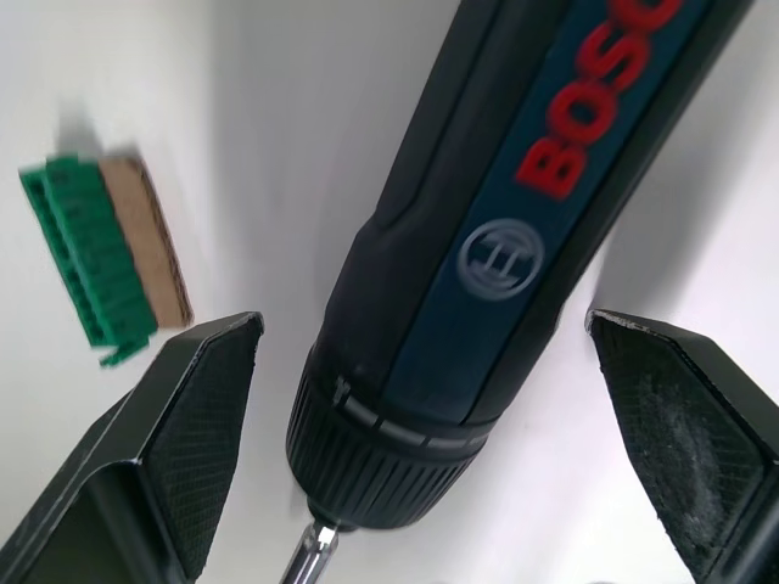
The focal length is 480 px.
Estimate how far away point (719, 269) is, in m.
0.095
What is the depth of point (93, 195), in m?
0.113
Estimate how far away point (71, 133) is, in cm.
11.4
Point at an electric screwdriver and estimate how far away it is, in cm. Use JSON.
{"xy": [553, 100], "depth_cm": 6.6}
